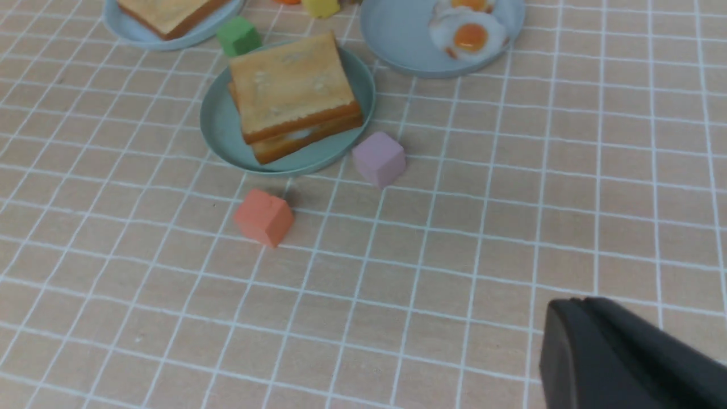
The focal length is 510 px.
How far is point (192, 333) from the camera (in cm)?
44.6
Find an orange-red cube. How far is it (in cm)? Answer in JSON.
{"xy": [263, 215], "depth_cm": 45.9}
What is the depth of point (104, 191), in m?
0.545
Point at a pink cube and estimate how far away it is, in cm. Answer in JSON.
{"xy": [379, 158], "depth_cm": 47.4}
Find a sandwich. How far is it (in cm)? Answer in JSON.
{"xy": [291, 94], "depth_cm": 51.4}
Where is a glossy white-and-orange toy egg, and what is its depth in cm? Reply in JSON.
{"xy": [468, 33], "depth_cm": 57.7}
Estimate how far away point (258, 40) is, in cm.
61.0
